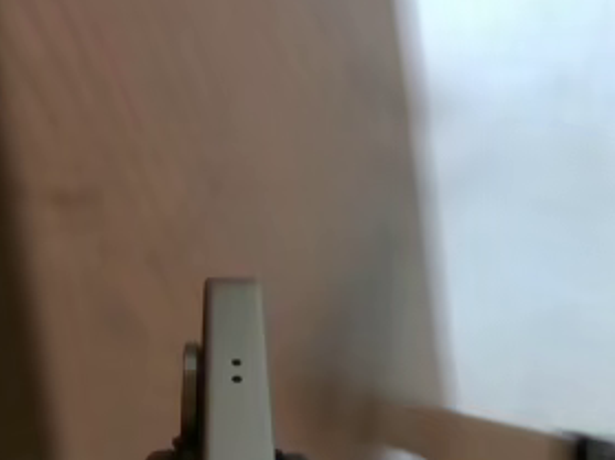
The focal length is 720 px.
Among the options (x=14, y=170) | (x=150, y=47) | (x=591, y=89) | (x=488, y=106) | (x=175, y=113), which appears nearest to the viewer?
(x=14, y=170)

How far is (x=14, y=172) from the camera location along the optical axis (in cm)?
19.3

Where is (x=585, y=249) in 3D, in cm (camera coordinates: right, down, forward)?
(27.4, 2.0, 73.5)

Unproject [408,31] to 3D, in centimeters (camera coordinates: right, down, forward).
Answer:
(7.6, -15.2, 55.8)

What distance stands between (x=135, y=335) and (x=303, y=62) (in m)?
0.18

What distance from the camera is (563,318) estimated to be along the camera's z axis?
2.821ft

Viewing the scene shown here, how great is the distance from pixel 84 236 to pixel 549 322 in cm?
74.7

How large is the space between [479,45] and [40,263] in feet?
1.42

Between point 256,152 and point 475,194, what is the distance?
1.368 ft

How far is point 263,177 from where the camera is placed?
35.0cm

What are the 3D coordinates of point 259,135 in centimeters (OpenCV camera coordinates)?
(-2.4, -4.5, 34.0)

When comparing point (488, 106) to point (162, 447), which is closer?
point (162, 447)

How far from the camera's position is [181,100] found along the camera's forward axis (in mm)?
269

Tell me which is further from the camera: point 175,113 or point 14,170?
point 175,113

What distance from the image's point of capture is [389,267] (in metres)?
0.63

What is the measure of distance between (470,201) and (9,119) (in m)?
0.59

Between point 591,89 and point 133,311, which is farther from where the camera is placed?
point 591,89

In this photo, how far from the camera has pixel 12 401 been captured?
206 millimetres

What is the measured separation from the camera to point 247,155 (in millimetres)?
330

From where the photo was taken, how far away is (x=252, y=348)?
10.5 cm

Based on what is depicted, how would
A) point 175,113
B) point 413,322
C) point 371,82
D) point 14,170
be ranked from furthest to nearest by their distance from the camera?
point 413,322 > point 371,82 > point 175,113 > point 14,170

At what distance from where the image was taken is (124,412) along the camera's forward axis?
0.871ft

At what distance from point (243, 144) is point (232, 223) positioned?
0.04 metres
